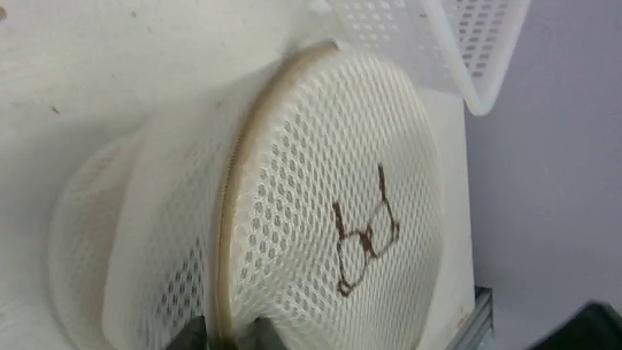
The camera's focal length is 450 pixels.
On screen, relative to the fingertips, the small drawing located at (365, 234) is higher.
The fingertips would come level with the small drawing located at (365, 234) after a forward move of 0.05m.
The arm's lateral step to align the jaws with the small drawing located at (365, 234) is 0.05m right.
